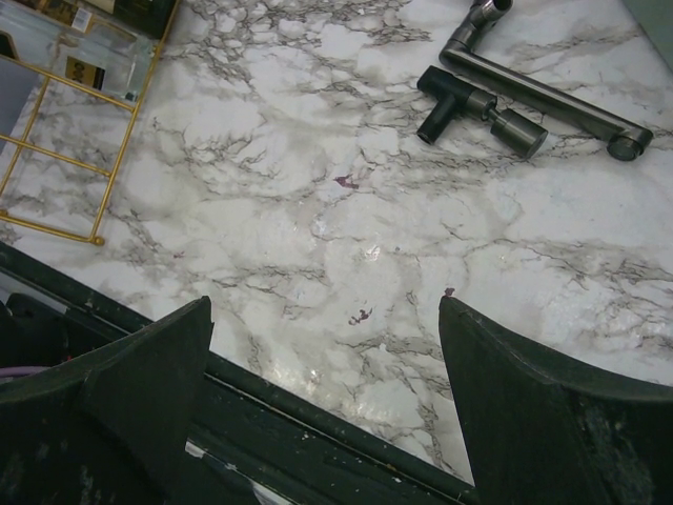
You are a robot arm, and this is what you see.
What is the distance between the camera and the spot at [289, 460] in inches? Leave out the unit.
14.7
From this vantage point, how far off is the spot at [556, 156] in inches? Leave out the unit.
14.1
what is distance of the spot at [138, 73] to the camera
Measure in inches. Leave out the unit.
19.5
